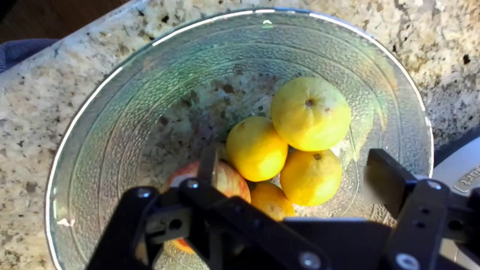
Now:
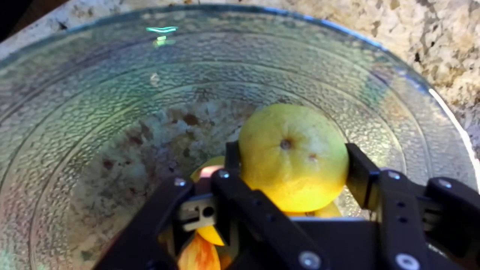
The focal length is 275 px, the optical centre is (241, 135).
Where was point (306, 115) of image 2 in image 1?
[320, 83]
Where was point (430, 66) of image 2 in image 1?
[403, 55]
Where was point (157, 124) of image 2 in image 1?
[203, 91]
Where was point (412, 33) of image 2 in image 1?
[391, 30]
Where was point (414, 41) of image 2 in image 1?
[392, 36]
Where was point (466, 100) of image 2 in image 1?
[428, 83]
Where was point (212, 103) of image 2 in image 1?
[244, 76]
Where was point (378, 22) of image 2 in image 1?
[367, 21]
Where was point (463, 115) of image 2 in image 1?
[426, 94]
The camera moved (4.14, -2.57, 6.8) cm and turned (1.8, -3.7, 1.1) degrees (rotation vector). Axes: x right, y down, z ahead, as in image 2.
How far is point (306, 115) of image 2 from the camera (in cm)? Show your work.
Match in image 1: (320, 83)
Lens distortion: small
With the camera's turn undone = (320, 83) rotated by (-1.8, 3.7, -1.1) degrees = (338, 89)
Shift in x = 338 - 306 = 32 px
Pixels from centre = 338 - 241 = 97 px
Depth = (focal length * move right - pixels from centre * move ahead) / shift = (275 * 4.14 - 97 * 6.8) / 32 = (1138.5 - 659.6) / 32 = 478.9 / 32 = 15.0 cm
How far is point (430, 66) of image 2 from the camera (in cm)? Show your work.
Match in image 1: (403, 55)
Lens distortion: small
With the camera's turn undone = (403, 55) rotated by (-1.8, 3.7, -1.1) degrees = (425, 58)
Shift in y = 58 - 66 = -8 px, too small to triangulate
Estimated depth ≈ 22.8 cm
